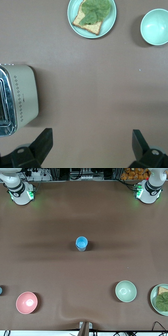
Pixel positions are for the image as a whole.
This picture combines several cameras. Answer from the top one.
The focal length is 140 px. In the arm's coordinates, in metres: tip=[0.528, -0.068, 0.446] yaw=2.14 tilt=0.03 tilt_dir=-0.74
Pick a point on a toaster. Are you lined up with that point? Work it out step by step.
Toaster: at (11, 99)
Going straight down, the gripper lands at: (102, 89)
Error right in the image ~ -0.302 m
Error up in the image ~ -0.010 m
Image right, in the arm's axes = (cos(yaw), sin(yaw)) = (cos(2.14), sin(2.14)) = (-0.539, 0.842)
Image up, in the arm's axes = (-sin(yaw), cos(yaw)) = (-0.842, -0.539)
Move = error right * image right + error up * image up = -0.302 * (-0.539, 0.842) + (-0.010) * (-0.842, -0.539) = (0.171, -0.249) m
New position = tip + move = (0.528, -0.068) + (0.171, -0.249) = (0.699, -0.317) m
Distance to move = sqrt(0.171**2 + (-0.249)**2) = 0.302 m
Lined up (within 0.02 m)? 0.302 >= 0.02, so no
